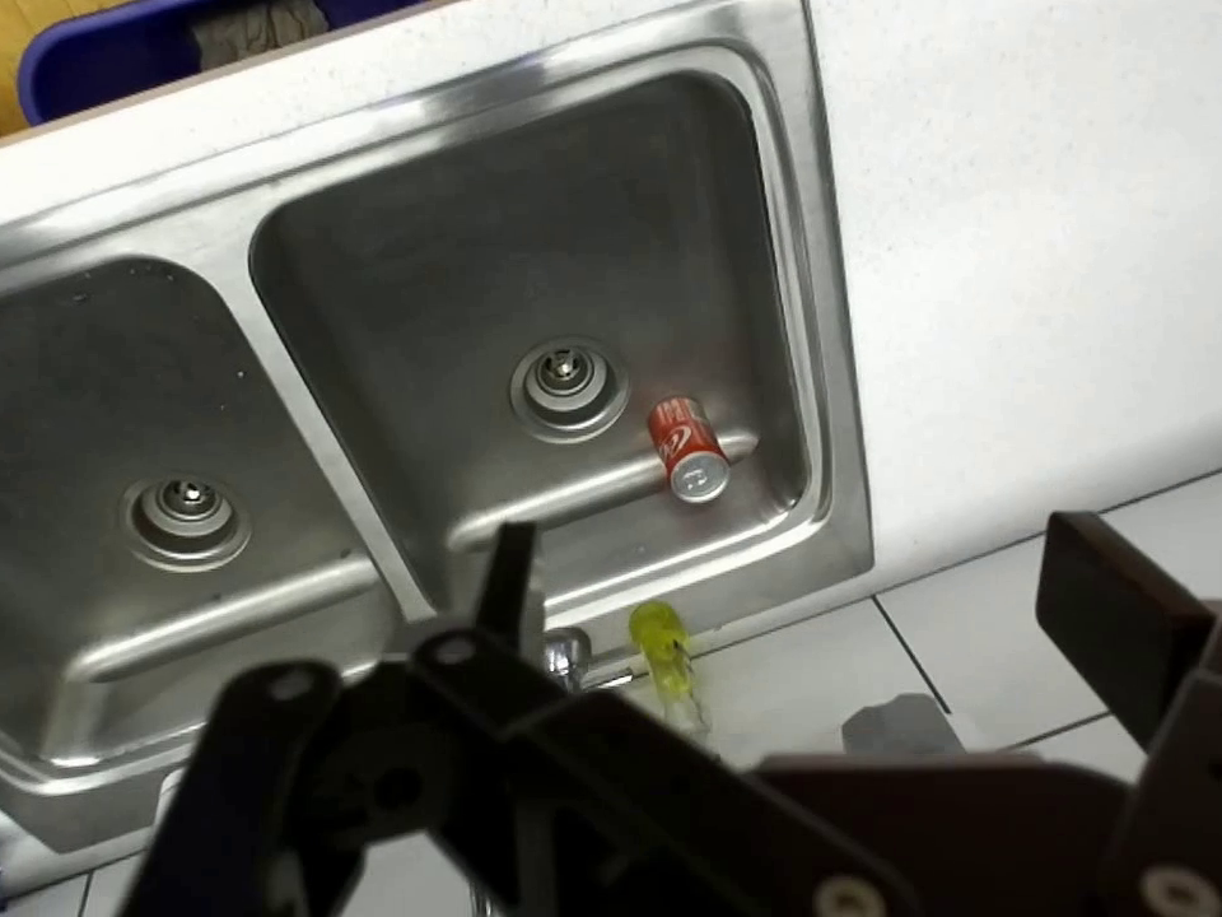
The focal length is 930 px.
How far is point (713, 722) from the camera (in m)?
0.869
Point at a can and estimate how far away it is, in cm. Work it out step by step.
Pixel: (679, 428)
Edges: (663, 400), (710, 499)
Size in the image = sqrt((710 - 663)^2 + (499 - 400)^2) = 110 px
Actual size: about 10.7 cm
Distance = focal length * actual size / size in the image = 930 * 10.7 / 110 = 90.5 cm
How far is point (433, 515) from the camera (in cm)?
88.6
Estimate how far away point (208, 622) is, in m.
0.902
